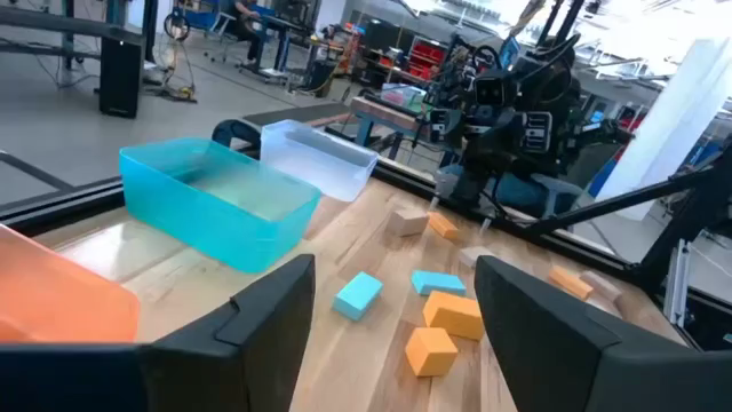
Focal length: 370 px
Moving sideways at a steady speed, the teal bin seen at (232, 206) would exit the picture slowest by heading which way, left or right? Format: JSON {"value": "right"}
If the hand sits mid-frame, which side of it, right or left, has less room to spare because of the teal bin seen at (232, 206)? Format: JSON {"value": "left"}
